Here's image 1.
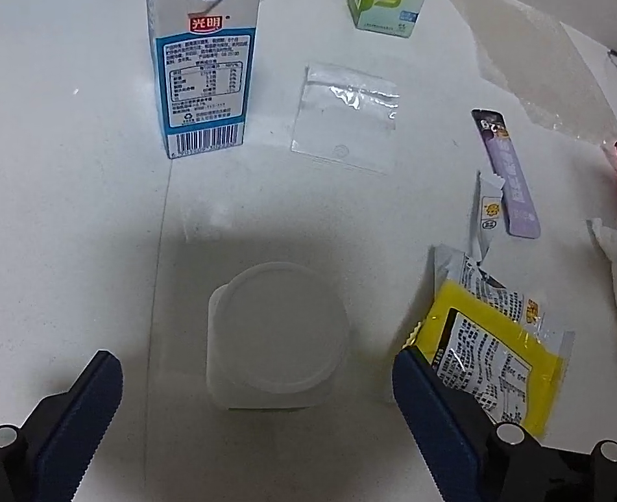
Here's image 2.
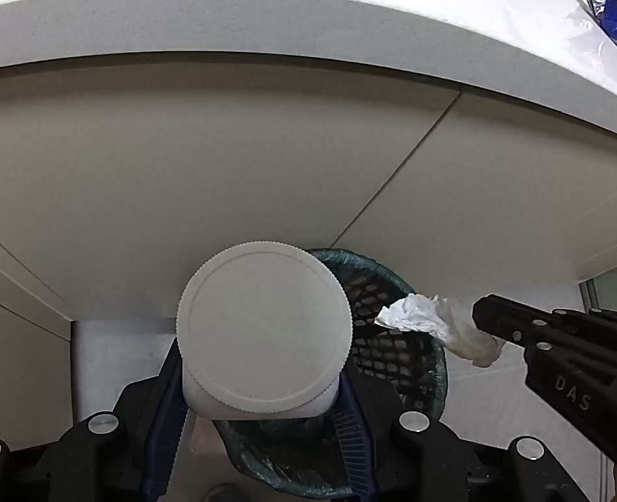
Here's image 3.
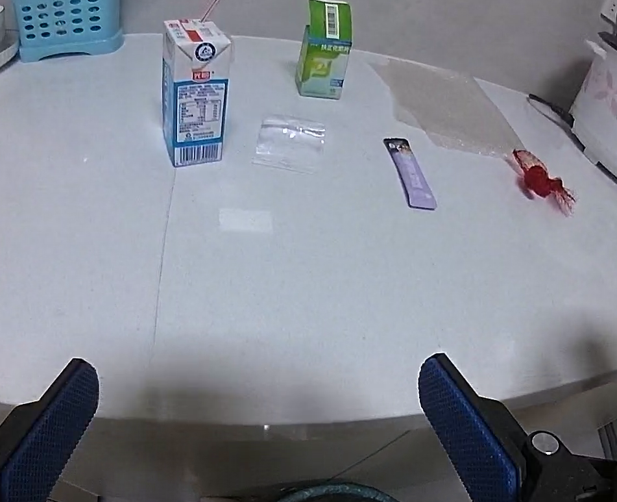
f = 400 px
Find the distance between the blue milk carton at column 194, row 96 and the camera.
It's 26.8 centimetres away.
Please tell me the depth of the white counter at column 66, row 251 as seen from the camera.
The camera is 23.3 centimetres from the white counter at column 66, row 251.
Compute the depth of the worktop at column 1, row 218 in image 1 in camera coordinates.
About 16.2 centimetres from the camera.
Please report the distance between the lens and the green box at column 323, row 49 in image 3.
38.8 centimetres.
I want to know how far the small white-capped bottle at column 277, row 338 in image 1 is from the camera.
It's about 10.1 centimetres away.
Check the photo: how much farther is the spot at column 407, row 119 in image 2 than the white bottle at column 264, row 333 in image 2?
The spot at column 407, row 119 in image 2 sits 18.3 centimetres further back.
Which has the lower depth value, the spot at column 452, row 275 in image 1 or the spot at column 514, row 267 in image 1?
I'd say the spot at column 452, row 275 in image 1.
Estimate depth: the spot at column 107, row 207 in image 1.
Maybe 17.8 centimetres.
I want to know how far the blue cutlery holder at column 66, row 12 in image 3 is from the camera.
Close to 38.3 centimetres.
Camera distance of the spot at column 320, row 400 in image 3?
20.6 centimetres.
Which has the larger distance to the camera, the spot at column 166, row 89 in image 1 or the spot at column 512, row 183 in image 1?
The farther one is the spot at column 512, row 183 in image 1.
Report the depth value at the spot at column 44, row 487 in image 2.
It's roughly 5.4 centimetres from the lens.
